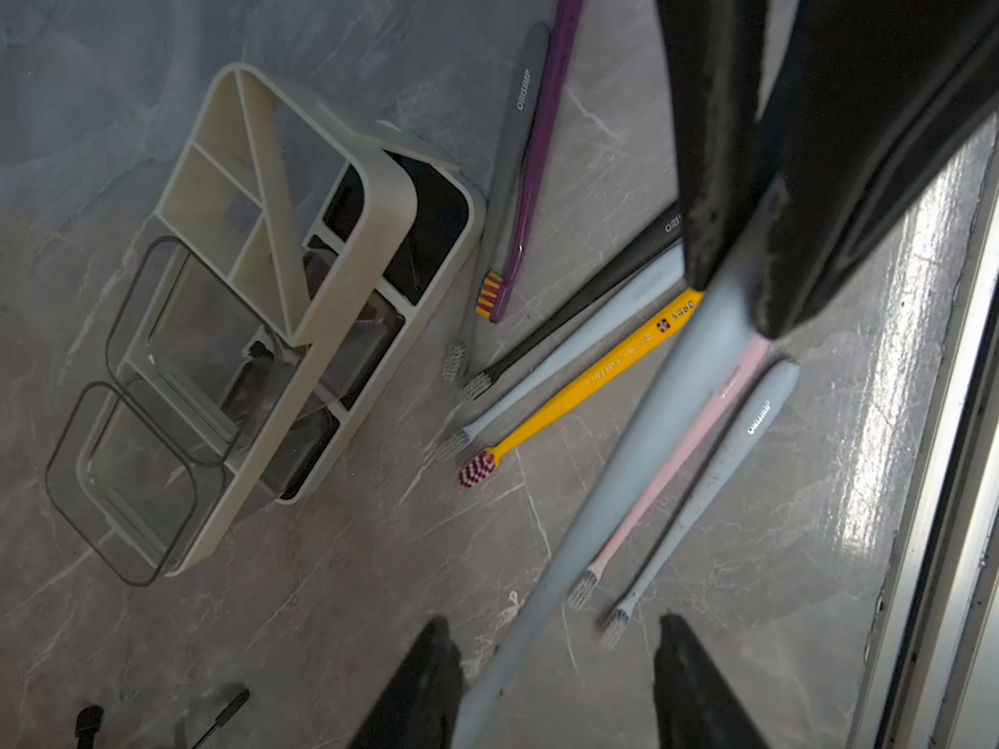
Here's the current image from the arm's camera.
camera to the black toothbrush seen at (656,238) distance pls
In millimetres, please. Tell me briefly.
About 273 millimetres.
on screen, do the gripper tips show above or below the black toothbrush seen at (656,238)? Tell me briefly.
In the picture, the gripper tips are below the black toothbrush seen at (656,238).
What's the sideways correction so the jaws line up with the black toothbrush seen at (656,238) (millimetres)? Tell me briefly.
50 millimetres to the right.
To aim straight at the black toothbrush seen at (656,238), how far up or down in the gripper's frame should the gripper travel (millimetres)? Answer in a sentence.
Move 10 millimetres up.
